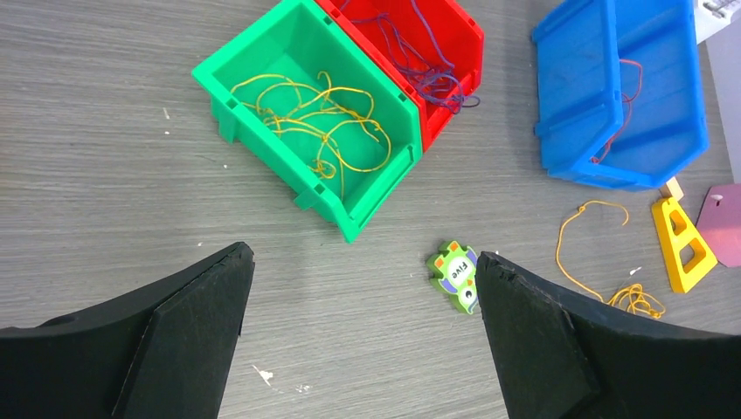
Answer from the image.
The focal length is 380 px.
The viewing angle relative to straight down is 23°.
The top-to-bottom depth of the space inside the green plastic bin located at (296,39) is 0.077 m.
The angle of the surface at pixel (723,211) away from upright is 9°.
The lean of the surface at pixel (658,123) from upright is 0°.
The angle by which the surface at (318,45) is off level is 88°.
